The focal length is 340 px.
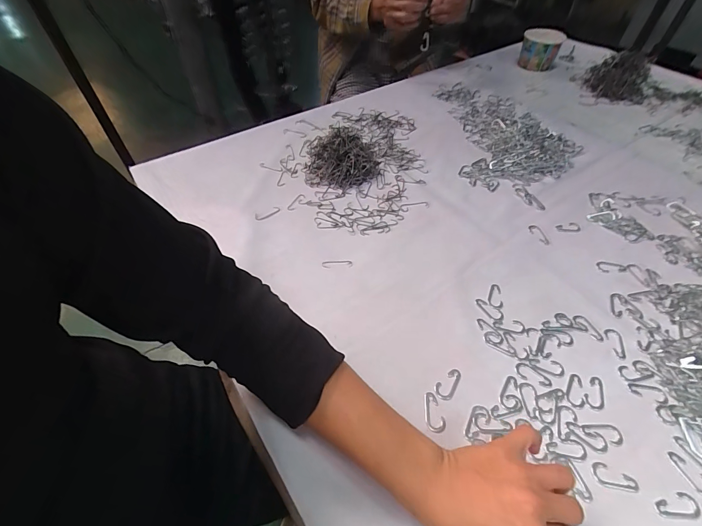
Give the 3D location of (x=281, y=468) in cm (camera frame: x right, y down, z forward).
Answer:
(-6.1, 18.1, 30.3)

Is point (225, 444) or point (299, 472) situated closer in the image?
point (299, 472)

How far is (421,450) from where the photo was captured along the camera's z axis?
25.6 centimetres

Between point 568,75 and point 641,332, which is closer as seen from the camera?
point 641,332

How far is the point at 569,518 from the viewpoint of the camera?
0.249 m

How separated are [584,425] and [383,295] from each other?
238 millimetres

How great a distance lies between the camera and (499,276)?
445 millimetres

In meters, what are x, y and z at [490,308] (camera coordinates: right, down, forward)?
(0.170, 0.056, 0.418)

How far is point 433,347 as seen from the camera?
38.3 cm

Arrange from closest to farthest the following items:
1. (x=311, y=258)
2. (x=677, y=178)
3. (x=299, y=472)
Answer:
(x=299, y=472)
(x=311, y=258)
(x=677, y=178)

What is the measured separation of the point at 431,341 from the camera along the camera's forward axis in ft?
1.273

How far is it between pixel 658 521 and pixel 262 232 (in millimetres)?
506

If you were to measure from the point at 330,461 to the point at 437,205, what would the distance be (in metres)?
0.383

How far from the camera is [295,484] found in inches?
11.70

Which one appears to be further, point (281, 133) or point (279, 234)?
point (281, 133)

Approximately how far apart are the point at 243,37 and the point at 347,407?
168.2cm

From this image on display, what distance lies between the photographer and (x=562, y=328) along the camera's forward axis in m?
0.399

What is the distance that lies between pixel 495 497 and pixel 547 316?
237mm

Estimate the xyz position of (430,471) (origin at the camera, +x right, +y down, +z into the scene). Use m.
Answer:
(0.058, 0.152, 0.250)

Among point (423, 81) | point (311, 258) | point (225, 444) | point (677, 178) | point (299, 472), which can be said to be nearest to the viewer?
point (299, 472)

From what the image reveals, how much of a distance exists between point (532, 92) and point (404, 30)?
1.047ft

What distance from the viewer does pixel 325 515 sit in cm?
28.5

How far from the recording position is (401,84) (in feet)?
2.576
